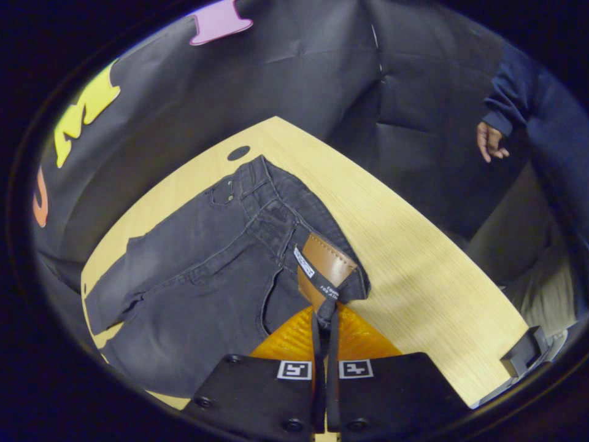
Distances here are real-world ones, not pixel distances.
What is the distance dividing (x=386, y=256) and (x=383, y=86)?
638mm

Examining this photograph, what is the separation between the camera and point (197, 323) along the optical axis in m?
0.176

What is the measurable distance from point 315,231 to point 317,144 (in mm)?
204

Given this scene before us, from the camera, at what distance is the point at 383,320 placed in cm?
13.8

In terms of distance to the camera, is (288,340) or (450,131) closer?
(288,340)

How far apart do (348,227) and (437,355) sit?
177 mm

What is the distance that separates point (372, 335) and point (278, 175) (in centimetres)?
25.2

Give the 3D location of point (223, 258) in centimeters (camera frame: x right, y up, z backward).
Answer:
(-8.6, -5.0, -22.1)

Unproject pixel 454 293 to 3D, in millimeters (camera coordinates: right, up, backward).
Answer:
(145, -77, -125)

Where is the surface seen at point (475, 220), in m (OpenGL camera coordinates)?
(0.731, 0.008, -0.550)

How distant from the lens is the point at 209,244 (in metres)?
0.242

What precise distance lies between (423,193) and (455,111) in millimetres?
422

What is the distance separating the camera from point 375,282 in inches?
6.37

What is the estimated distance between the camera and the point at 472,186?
47.6 centimetres

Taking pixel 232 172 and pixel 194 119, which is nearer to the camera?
pixel 232 172

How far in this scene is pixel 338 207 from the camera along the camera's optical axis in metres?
0.226

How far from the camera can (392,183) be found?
755mm

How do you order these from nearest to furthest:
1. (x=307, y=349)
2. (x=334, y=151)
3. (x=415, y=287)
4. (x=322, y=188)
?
1. (x=307, y=349)
2. (x=415, y=287)
3. (x=322, y=188)
4. (x=334, y=151)

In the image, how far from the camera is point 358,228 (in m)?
0.202

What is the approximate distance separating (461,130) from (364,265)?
599 millimetres

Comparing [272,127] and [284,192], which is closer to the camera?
[284,192]

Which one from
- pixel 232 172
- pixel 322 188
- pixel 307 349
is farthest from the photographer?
pixel 232 172

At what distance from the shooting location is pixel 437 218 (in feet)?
2.304
